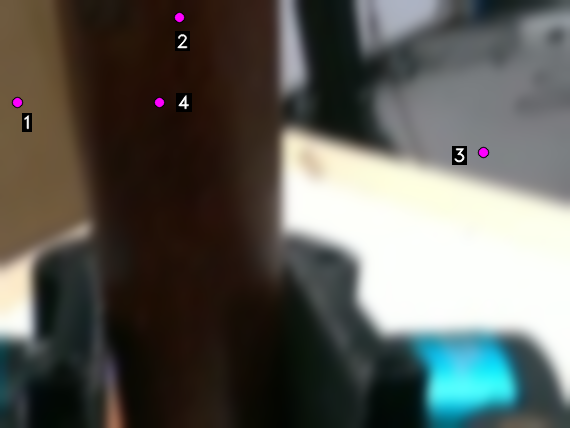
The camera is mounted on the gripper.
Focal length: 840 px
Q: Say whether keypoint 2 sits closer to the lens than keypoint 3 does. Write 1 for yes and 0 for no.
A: 1
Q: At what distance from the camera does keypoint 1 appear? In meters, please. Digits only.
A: 2.03
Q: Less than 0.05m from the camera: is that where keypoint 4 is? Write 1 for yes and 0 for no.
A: 0
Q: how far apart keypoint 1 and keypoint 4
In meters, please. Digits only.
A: 2.08
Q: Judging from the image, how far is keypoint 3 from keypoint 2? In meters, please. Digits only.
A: 2.21
